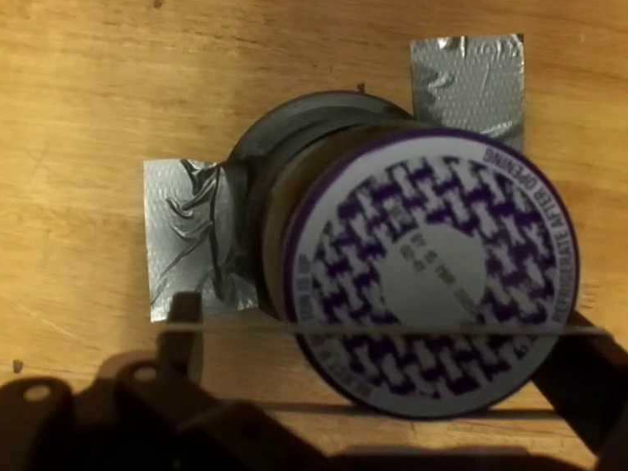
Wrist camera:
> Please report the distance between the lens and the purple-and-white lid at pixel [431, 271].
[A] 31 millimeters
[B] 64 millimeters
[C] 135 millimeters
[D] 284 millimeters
[C] 135 millimeters
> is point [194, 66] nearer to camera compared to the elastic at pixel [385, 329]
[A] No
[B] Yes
[A] No
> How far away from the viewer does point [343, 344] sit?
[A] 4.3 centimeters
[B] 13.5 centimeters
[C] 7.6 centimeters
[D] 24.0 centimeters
[B] 13.5 centimeters
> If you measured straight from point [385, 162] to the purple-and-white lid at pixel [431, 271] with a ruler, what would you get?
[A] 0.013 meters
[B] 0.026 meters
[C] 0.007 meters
[B] 0.026 meters
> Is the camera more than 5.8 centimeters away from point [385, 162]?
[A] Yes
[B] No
[A] Yes
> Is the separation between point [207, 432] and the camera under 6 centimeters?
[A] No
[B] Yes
[A] No
